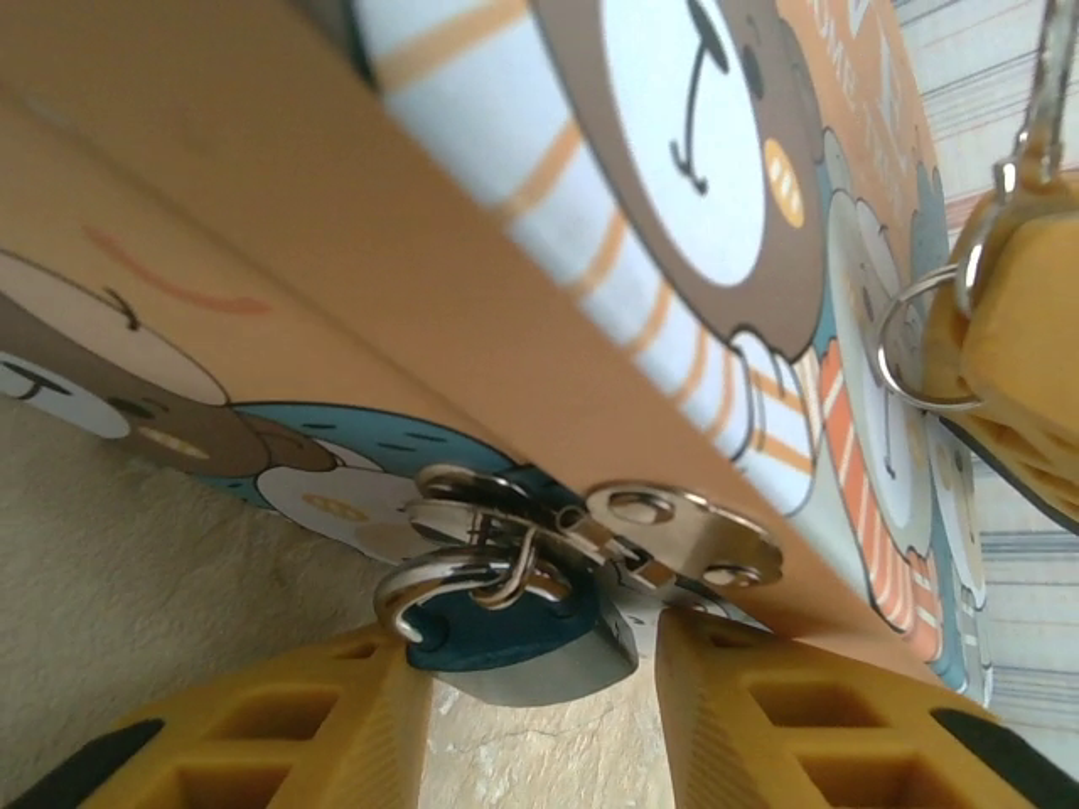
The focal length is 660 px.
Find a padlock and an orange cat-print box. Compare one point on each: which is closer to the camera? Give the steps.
Padlock: at (560, 644), depth ≈ 8.0 cm
Orange cat-print box: at (481, 257), depth ≈ 3.6 cm
Depths: 3.6 < 8.0
Closer: orange cat-print box
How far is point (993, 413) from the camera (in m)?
0.07
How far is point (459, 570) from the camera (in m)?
0.08
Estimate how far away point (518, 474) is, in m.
0.07
